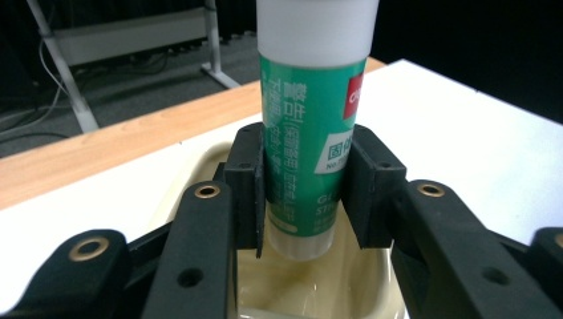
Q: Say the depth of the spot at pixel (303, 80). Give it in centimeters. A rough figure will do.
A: 7cm
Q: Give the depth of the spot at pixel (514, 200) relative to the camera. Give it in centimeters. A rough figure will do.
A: 26cm
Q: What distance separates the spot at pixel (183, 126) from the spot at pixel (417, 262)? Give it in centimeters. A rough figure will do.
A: 32cm
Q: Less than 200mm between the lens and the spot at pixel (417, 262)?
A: yes
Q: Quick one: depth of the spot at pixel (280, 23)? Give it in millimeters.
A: 68mm
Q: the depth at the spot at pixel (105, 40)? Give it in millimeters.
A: 1347mm
